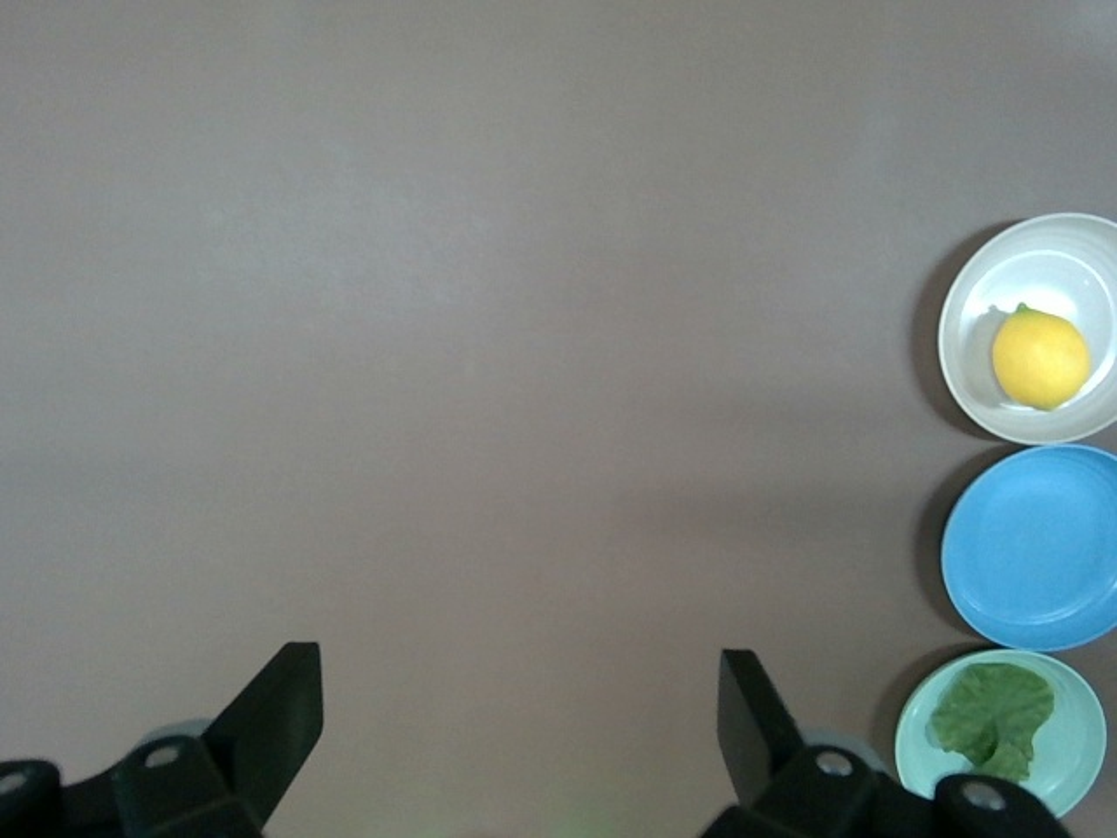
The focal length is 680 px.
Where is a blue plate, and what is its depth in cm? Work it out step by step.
Position in the image: (1034, 547)
Edge pixels: (1028, 449), (1028, 648)
Size in the image = 648 - 449 = 199 px
Actual size ≈ 19.4 cm
Distance = focal length × actual size / size in the image = 680 × 19.4 / 199 = 66.3 cm
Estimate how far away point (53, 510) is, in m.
0.650
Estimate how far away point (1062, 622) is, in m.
0.641
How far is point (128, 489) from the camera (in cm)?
64.5
